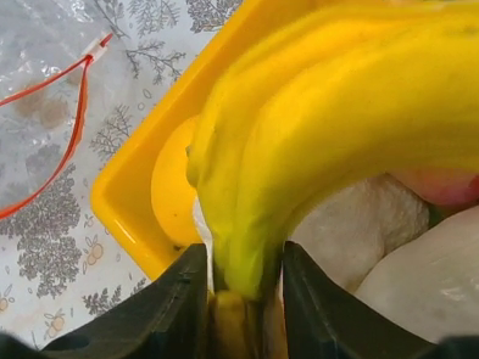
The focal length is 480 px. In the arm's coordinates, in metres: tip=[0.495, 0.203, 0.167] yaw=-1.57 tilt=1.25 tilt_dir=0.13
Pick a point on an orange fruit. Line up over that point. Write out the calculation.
Orange fruit: pixel (173, 194)
Going straight down, the gripper lands at: (244, 254)
Error right in the image ≈ -0.079 m
Error up in the image ≈ 0.060 m
Image right, in the arm's axes = (cos(yaw), sin(yaw)) = (cos(-1.57), sin(-1.57)) = (0.001, -1.000)
Image up, in the arm's axes = (-sin(yaw), cos(yaw)) = (1.000, 0.001)
Move = error right × image right + error up × image up = -0.079 × (0.001, -1.000) + 0.060 × (1.000, 0.001) = (0.060, 0.079) m
New position = tip + move = (0.495, 0.203) + (0.060, 0.079) = (0.555, 0.282) m
Distance to move = √(0.060² + 0.079²) = 0.099 m
Lined up already (within 0.02 m)? 0.099 ≥ 0.02, so no
